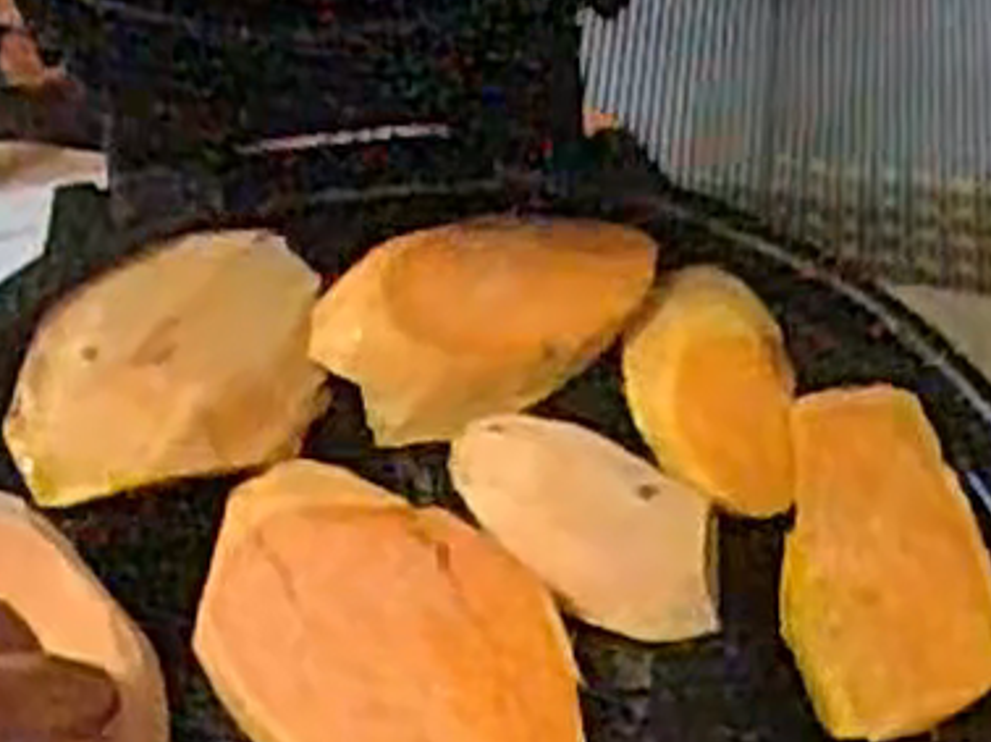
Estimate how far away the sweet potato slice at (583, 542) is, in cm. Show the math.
Edge pixels: (450, 449), (719, 613)
Actual span ≈ 7.0 cm
Apparent span = √((719 - 450)² + (613 - 449)²) = 315 px
Focal length ≈ 1990 px
Distance from the camera = focal length × actual span / apparent span = 1990 × 7.0 / 315 = 44.2 cm
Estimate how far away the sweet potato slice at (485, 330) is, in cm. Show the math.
Edge pixels: (322, 368), (652, 239)
Actual span ≈ 8.5 cm
Apparent span = √((652 - 322)² + (368 - 239)²) = 354 px
Distance from the camera = focal length × actual span / apparent span = 1990 × 8.5 / 354 = 47.8 cm
